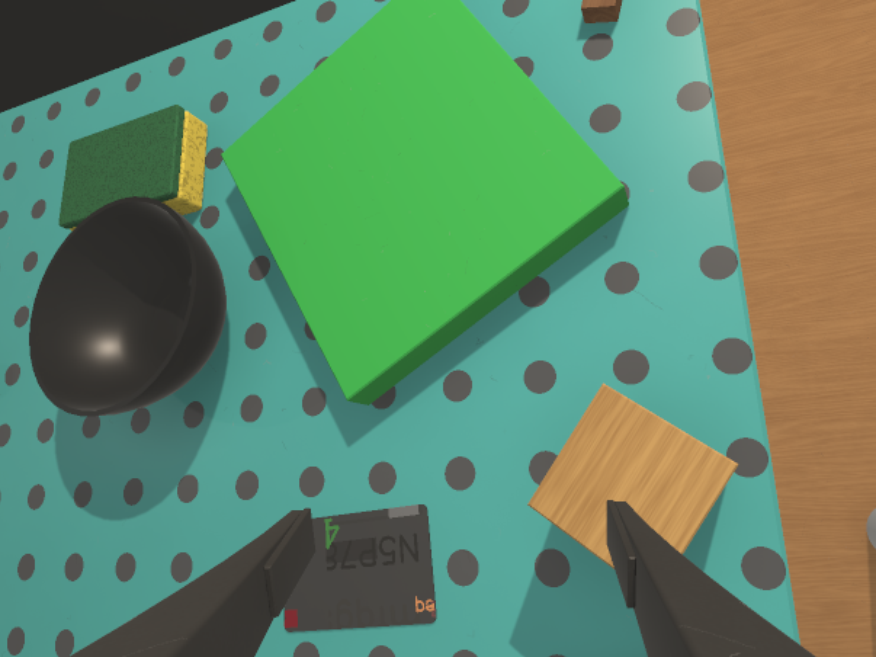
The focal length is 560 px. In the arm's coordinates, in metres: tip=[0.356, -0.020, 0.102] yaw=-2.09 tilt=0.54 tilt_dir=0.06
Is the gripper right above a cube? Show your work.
Cube: at (632, 473)
Where the gripper would land: (565, 502)
Error right in the image ≈ 0.037 m
Error up in the image ≈ 0.012 m
Image right, in the arm's axes = (cos(yaw), sin(yaw)) = (cos(-2.09), sin(-2.09)) = (-0.496, -0.868)
Image up, in the arm's axes = (-sin(yaw), cos(yaw)) = (0.868, -0.496)
Move = error right × image right + error up × image up = 0.037 × (-0.496, -0.868) + 0.012 × (0.868, -0.496) = (-0.008, -0.038) m
Goal = tip + move = (0.356, -0.020) + (-0.008, -0.038) = (0.348, -0.058) m
Length of the move = √((-0.008)² + (-0.038)²) = 0.039 m
Lined up (within 0.02 m)? 0.039 ≥ 0.02, so no
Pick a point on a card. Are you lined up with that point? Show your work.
Card: at (366, 573)
Where the gripper would land: (565, 502)
Error right in the image ≈ -0.101 m
Error up in the image ≈ -0.033 m
Image right, in the arm's axes = (cos(yaw), sin(yaw)) = (cos(-2.09), sin(-2.09)) = (-0.496, -0.868)
Image up, in the arm's axes = (-sin(yaw), cos(yaw)) = (0.868, -0.496)
Move = error right × image right + error up × image up = -0.101 × (-0.496, -0.868) + (-0.033) × (0.868, -0.496) = (0.021, 0.104) m
Goal = tip + move = (0.356, -0.020) + (0.021, 0.104) = (0.377, 0.084) m
Length of the move = √(0.021² + 0.104²) = 0.106 m
Lined up (within 0.02 m)? 0.106 ≥ 0.02, so no
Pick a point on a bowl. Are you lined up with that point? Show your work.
Bowl: at (125, 310)
Where the gripper would land: (565, 502)
Error right in the image ≈ -0.277 m
Error up in the image ≈ 0.123 m
Image right, in the arm's axes = (cos(yaw), sin(yaw)) = (cos(-2.09), sin(-2.09)) = (-0.496, -0.868)
Image up, in the arm's axes = (-sin(yaw), cos(yaw)) = (0.868, -0.496)
Move = error right × image right + error up × image up = -0.277 × (-0.496, -0.868) + 0.123 × (0.868, -0.496) = (0.244, 0.179) m
Goal = tip + move = (0.356, -0.020) + (0.244, 0.179) = (0.600, 0.159) m
Length of the move = √(0.244² + 0.179²) = 0.303 m
Lined up (within 0.02 m)? 0.303 ≥ 0.02, so no
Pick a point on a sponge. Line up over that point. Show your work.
Sponge: at (137, 164)
Where the gripper would land: (565, 502)
Error right in the image ≈ -0.264 m
Error up in the image ≈ 0.216 m
Image right, in the arm's axes = (cos(yaw), sin(yaw)) = (cos(-2.09), sin(-2.09)) = (-0.496, -0.868)
Image up, in the arm's axes = (-sin(yaw), cos(yaw)) = (0.868, -0.496)
Move = error right × image right + error up × image up = -0.264 × (-0.496, -0.868) + 0.216 × (0.868, -0.496) = (0.318, 0.122) m
Goal = tip + move = (0.356, -0.020) + (0.318, 0.122) = (0.674, 0.102) m
Length of the move = √(0.318² + 0.122²) = 0.341 m
Lined up before moving (within 0.02 m)? 0.341 ≥ 0.02, so no
